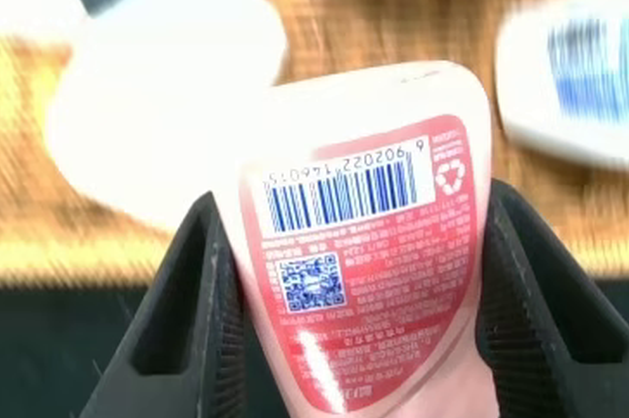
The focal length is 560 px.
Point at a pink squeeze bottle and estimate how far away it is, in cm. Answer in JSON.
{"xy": [349, 194], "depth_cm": 9.6}
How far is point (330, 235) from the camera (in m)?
0.10
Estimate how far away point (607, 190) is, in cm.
22.2
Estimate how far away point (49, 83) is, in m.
0.21
